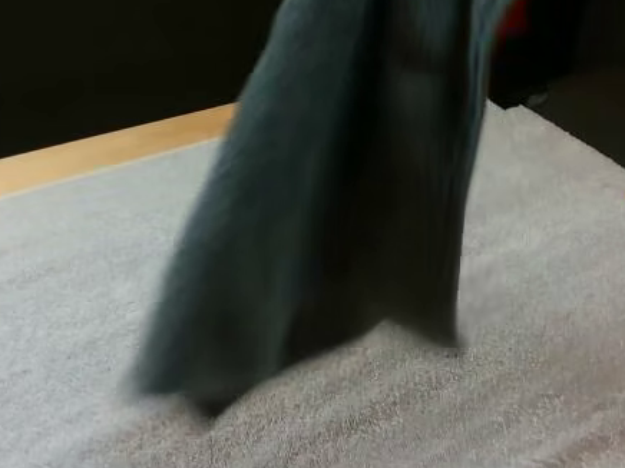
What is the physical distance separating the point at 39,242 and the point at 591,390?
1.318 feet

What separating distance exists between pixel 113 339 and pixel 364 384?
0.16m

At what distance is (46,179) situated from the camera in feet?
2.38

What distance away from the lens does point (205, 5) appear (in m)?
0.96

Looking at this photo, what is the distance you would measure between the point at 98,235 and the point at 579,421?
37.0 centimetres

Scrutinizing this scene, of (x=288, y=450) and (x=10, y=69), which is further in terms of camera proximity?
(x=10, y=69)

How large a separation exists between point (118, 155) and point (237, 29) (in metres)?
0.30

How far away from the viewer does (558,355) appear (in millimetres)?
575

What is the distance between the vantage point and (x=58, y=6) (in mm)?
877

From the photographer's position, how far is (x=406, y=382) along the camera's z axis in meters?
0.55

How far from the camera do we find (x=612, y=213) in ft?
2.40

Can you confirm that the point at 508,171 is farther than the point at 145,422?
Yes

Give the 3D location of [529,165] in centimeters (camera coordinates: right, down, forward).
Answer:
(20.0, -6.4, 79.5)

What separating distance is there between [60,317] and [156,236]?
4.28 inches

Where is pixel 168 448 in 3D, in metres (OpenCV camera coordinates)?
(-0.080, 0.120, 0.496)

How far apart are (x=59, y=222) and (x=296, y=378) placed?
24.4 cm

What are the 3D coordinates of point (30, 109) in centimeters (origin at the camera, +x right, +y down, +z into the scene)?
(-28.3, -12.6, 92.1)

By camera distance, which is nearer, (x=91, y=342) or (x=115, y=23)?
(x=91, y=342)

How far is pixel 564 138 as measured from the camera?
0.84 m

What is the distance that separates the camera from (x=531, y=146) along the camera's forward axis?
0.82 m

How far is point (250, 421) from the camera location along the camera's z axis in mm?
515
